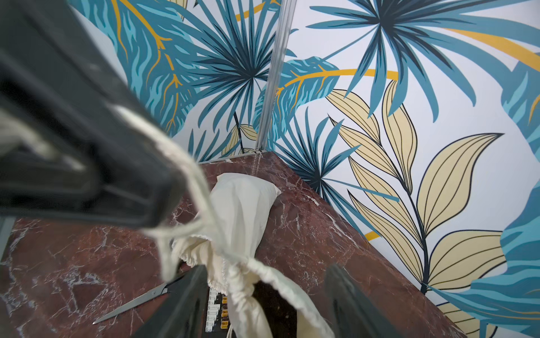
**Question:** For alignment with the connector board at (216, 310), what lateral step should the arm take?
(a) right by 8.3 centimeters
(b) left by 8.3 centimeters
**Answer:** b

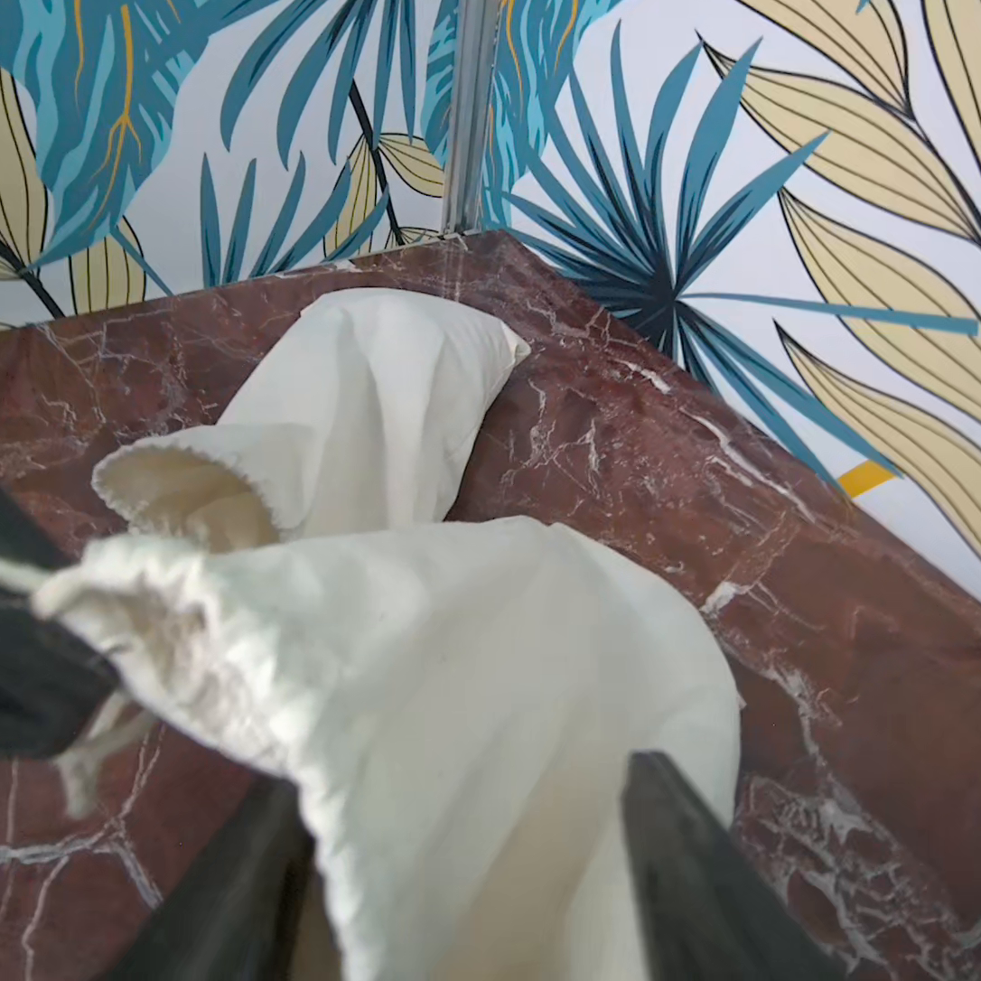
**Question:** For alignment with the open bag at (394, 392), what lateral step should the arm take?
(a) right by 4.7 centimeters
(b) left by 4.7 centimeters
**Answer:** b

